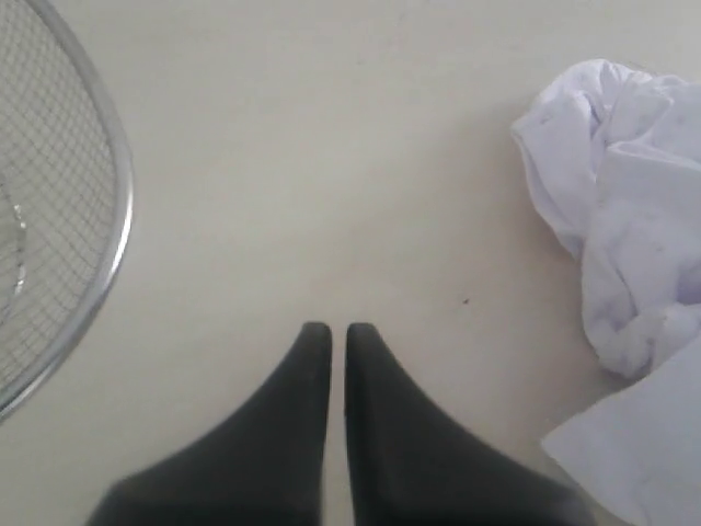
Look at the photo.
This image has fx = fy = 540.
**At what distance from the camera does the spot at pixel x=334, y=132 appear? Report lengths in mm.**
311

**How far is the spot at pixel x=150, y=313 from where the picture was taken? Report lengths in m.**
0.236

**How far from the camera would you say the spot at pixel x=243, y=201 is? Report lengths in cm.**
27.5

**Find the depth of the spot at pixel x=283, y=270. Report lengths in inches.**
10.2

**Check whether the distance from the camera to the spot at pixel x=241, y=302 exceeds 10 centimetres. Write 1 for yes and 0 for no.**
1

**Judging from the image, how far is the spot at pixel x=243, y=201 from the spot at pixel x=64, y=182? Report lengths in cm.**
8.4

